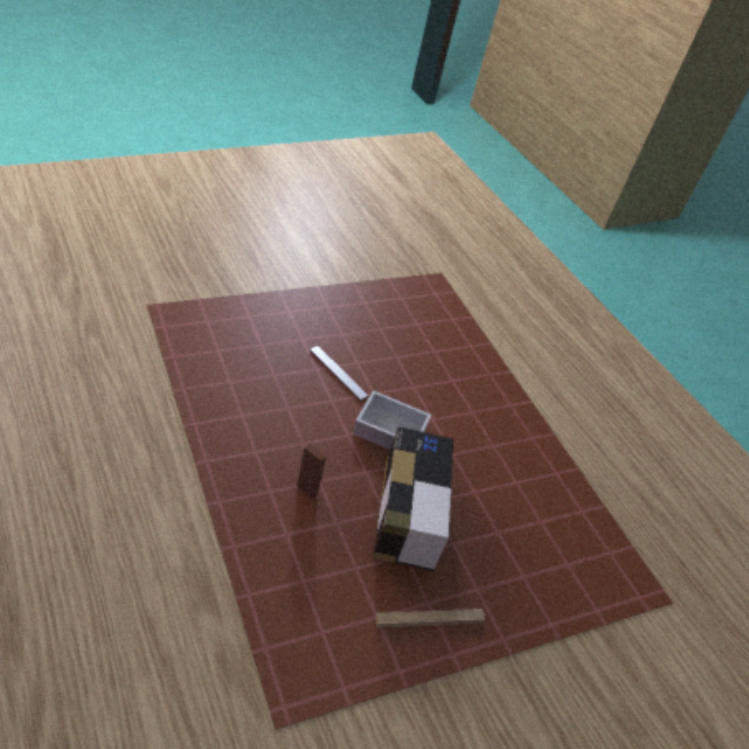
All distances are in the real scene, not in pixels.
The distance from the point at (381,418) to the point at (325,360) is 11.1 cm.
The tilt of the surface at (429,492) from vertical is 90°.
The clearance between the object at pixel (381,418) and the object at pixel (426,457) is 1.1 cm.
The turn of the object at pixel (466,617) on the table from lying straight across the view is 9°.
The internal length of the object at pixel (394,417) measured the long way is 6.8 cm.
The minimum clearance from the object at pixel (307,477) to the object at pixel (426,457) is 6.8 cm.
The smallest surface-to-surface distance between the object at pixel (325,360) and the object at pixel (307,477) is 14.6 cm.
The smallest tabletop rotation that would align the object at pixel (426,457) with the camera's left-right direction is 83°.
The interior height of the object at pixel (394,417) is 2.1 cm.
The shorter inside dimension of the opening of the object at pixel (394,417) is 4.8 cm.
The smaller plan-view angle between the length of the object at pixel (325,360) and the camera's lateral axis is 49°.
